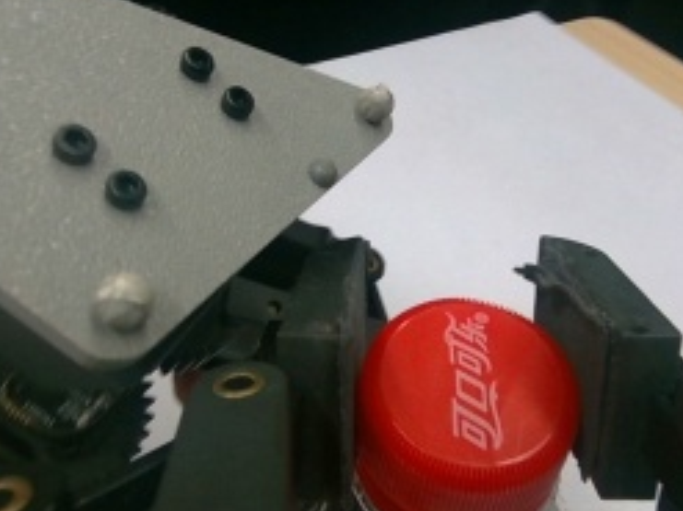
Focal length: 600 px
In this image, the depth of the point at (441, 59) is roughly fifty-two centimetres.
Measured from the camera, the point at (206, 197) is six centimetres away.
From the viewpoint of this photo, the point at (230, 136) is seven centimetres away.
